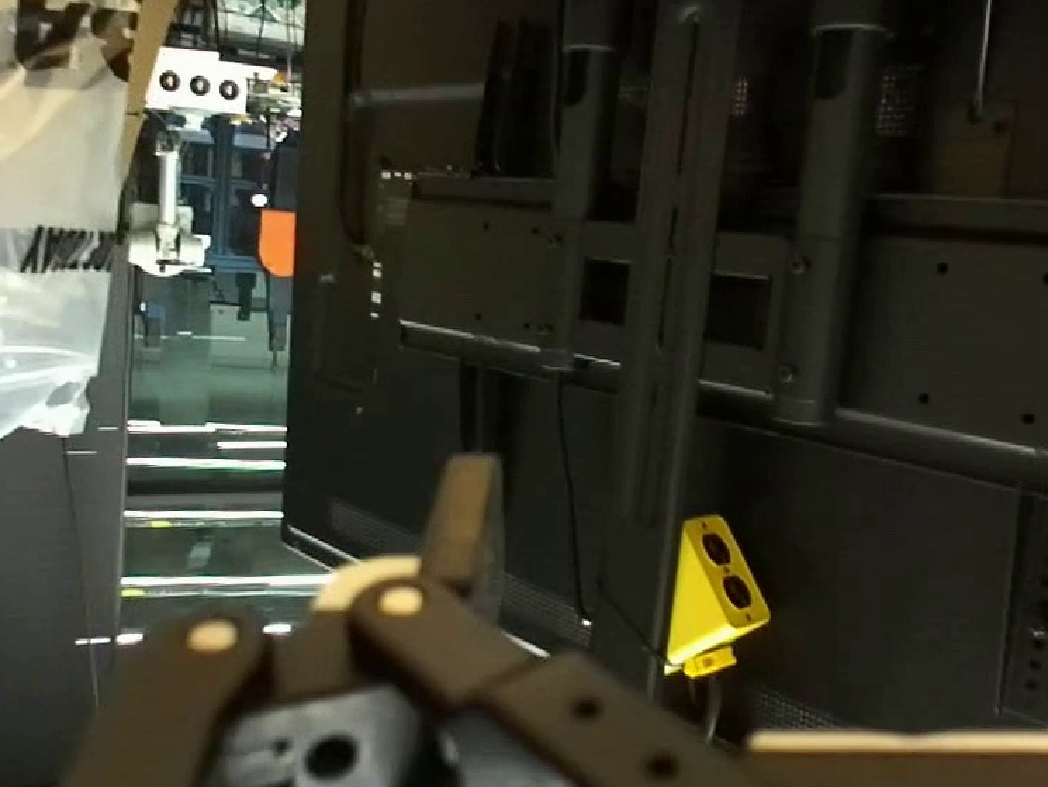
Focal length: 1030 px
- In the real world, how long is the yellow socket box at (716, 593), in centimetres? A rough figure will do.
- 12 cm
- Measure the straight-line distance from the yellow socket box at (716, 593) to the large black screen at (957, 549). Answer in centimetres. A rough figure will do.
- 19 cm
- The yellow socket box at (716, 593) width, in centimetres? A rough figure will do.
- 8 cm
